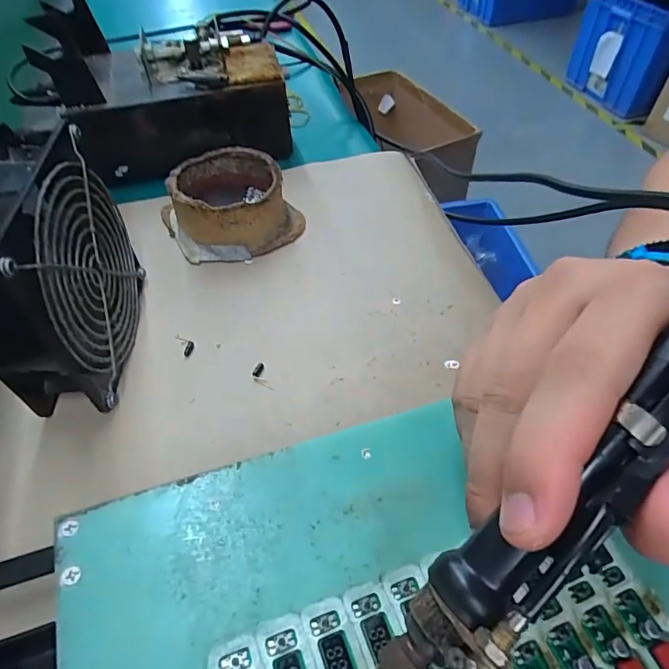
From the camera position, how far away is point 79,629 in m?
0.163

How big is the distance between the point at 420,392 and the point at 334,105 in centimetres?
38.4

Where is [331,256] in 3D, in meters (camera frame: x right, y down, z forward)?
(-0.003, -0.059, 0.356)

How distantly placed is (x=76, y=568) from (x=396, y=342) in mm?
201

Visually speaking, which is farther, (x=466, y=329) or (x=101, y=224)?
(x=466, y=329)

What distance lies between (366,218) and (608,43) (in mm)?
2024

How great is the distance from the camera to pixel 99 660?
0.158 m

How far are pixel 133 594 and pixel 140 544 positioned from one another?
0.017 meters

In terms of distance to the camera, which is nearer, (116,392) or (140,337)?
(116,392)

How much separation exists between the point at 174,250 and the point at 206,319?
0.079m

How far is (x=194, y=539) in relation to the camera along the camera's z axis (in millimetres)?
186

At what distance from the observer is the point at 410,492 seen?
207 mm

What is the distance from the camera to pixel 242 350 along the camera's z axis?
11.76 inches

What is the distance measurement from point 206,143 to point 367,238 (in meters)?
0.174

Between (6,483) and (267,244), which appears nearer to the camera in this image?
(6,483)

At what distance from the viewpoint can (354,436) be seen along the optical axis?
22.2 centimetres

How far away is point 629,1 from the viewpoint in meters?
1.699

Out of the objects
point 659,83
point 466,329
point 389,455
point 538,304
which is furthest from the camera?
point 659,83

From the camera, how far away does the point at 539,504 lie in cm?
12.0

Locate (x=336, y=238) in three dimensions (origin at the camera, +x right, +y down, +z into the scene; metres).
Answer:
(0.002, -0.076, 0.372)

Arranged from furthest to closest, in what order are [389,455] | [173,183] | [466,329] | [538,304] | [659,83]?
[659,83] > [173,183] > [466,329] > [389,455] > [538,304]

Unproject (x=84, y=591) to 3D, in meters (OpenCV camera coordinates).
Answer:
(-0.091, 0.093, 0.171)

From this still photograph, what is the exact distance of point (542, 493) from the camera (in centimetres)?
12.0
